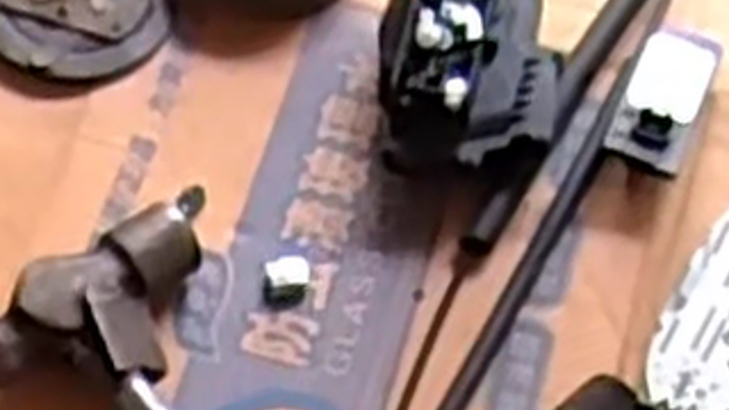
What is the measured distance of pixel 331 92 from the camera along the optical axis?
0.83 meters

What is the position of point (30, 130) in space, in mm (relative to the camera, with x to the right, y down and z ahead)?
(-164, -36, 822)

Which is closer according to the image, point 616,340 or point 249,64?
point 616,340

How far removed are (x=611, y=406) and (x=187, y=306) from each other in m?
0.20

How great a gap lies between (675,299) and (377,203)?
0.15 metres

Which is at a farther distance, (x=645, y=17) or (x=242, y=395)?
(x=645, y=17)

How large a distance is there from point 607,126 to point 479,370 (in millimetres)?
136

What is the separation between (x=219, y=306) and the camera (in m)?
0.78

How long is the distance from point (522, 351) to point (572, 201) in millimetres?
81

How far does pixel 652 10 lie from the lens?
0.84 m

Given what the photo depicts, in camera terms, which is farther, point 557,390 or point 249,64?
point 249,64

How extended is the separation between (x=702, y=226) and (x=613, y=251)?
1.76 inches

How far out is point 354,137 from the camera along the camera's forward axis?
2.701 ft

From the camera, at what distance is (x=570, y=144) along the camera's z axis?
808mm

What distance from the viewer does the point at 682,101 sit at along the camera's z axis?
79.8 centimetres

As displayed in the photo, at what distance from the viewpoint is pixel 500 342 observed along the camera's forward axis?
77.0 cm

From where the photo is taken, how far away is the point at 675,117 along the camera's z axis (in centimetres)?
78.8

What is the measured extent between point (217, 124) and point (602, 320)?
214mm

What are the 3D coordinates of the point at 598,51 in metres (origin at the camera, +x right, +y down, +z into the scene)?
(0.117, -0.077, 0.832)

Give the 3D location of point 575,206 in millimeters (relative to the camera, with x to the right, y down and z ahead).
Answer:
(102, 1, 799)

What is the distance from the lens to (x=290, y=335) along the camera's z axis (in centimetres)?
77.6
